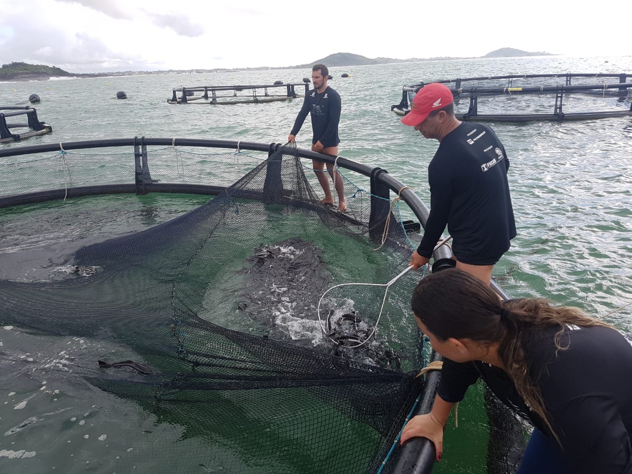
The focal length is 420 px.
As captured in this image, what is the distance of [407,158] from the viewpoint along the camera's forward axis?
1342 centimetres

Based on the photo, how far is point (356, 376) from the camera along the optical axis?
254cm

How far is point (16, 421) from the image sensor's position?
332cm

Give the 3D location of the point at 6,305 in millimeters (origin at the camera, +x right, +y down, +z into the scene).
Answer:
(-2991, 661, 4055)

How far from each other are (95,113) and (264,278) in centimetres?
3382

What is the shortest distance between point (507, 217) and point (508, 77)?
22771mm

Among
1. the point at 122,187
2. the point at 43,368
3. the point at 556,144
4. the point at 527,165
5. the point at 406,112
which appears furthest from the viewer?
the point at 406,112

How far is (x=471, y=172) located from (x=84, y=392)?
3.66 metres

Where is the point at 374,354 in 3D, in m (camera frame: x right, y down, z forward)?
(0.53, 1.06, 3.78)

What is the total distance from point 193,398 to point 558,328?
8.43 feet

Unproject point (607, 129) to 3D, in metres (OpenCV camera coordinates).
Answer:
(10.39, -3.83, 14.94)

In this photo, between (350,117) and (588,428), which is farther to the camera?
(350,117)

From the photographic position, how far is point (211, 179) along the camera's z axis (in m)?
9.66

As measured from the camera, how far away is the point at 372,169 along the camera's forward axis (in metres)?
6.11

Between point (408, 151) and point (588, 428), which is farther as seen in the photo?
point (408, 151)

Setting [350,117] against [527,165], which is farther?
[350,117]

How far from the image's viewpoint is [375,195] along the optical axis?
617cm

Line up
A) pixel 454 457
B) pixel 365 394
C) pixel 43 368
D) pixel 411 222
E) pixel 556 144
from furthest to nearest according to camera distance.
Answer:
pixel 556 144, pixel 411 222, pixel 43 368, pixel 454 457, pixel 365 394

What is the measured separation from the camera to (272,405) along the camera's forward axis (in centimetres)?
293

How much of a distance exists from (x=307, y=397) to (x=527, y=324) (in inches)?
65.2

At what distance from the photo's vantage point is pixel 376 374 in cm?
252

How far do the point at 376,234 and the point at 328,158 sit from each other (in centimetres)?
159

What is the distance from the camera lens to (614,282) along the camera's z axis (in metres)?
5.46
